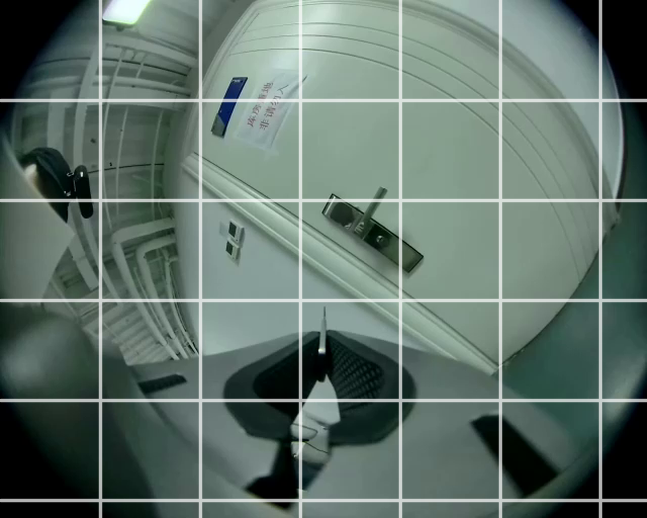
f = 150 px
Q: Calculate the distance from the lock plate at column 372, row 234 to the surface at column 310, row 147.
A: 13.3 in
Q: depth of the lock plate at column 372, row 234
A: 17.4 in
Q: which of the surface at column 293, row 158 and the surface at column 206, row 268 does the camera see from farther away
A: the surface at column 206, row 268
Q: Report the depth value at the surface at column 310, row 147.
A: 16.4 in
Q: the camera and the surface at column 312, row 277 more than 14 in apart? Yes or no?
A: yes
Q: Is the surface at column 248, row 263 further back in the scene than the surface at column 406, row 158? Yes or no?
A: yes
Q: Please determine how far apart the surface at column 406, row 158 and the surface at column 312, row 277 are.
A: 19.8 in
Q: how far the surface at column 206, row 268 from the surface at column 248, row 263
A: 18.4 in
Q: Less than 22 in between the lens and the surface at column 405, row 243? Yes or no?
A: yes
